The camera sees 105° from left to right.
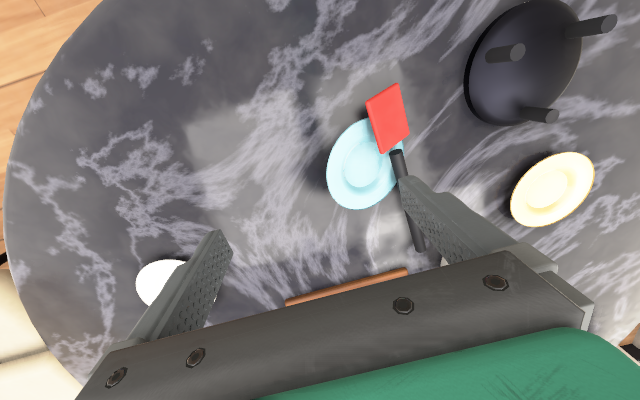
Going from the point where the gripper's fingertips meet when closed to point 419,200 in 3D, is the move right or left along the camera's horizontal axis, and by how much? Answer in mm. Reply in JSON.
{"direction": "right", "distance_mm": 53}

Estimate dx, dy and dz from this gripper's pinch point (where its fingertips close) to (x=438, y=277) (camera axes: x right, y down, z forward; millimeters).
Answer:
(34, 8, -93)

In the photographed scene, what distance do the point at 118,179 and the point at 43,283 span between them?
0.713 feet

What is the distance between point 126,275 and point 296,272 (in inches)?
9.60

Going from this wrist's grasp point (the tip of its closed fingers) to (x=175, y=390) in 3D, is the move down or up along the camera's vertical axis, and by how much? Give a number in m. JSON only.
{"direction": "down", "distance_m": 0.030}

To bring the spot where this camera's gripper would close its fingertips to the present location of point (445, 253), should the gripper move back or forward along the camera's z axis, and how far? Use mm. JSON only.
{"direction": "back", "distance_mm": 48}

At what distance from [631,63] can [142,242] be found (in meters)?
0.63

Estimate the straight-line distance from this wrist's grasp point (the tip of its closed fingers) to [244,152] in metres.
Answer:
0.17

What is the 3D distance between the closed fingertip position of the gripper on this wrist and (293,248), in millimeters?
213

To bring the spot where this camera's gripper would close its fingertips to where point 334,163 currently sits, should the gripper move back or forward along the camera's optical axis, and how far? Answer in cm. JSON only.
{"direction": "forward", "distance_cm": 11.0}

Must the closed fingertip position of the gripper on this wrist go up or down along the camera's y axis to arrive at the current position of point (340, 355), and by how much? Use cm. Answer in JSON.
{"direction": "down", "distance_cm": 2.0}

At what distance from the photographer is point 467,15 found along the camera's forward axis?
24.6 centimetres

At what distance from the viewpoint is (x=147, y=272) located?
339mm

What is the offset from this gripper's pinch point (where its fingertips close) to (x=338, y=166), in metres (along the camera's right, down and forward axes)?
(0.025, -0.047, 0.114)

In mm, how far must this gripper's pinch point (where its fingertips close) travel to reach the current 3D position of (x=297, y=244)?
208

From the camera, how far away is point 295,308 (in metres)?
0.06

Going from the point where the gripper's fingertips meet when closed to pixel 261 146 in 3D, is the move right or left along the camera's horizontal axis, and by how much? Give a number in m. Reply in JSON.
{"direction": "left", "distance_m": 0.064}

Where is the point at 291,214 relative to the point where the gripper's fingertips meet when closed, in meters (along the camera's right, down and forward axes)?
(-0.033, 0.009, 0.178)

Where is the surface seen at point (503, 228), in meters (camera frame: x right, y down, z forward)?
(0.273, 0.042, 0.366)

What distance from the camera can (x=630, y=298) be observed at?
45.8 cm
